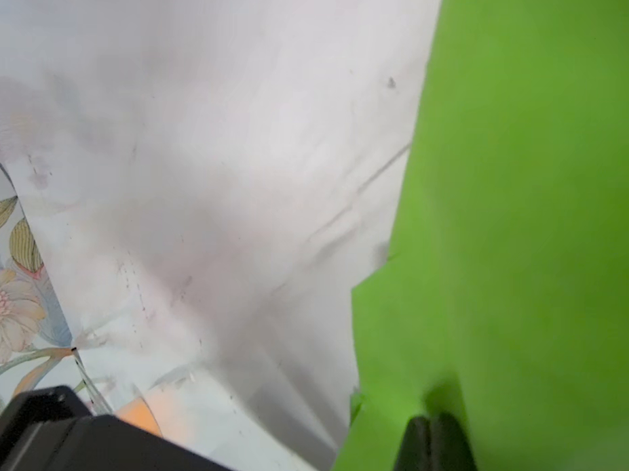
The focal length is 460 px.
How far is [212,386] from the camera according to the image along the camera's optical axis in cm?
22.8

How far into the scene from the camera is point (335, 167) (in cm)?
9.3

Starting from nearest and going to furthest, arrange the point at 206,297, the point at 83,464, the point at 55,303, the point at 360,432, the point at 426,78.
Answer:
1. the point at 426,78
2. the point at 360,432
3. the point at 83,464
4. the point at 206,297
5. the point at 55,303

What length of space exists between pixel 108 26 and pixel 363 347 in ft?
0.44

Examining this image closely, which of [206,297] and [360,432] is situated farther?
[206,297]

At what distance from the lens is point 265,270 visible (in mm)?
139

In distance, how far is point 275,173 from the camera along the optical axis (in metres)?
0.11

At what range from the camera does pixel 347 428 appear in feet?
0.44

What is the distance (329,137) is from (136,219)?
158mm

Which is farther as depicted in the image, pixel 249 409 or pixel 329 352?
pixel 249 409

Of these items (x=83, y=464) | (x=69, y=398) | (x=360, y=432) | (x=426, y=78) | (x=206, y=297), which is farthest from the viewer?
(x=206, y=297)

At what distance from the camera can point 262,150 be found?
0.11 m

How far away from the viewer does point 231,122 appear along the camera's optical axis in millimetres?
122

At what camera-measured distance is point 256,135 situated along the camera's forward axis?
0.375 ft

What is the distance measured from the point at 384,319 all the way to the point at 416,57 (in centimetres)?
5.2

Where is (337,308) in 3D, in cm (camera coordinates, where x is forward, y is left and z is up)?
(11.4, -0.6, -1.6)

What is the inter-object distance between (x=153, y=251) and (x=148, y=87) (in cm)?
8.4

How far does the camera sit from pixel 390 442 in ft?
0.36

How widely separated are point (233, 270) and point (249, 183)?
4.0 cm

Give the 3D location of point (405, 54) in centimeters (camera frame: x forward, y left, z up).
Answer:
(6.7, -1.4, 2.6)

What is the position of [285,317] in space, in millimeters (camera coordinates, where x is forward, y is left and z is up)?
(140, 7, -21)
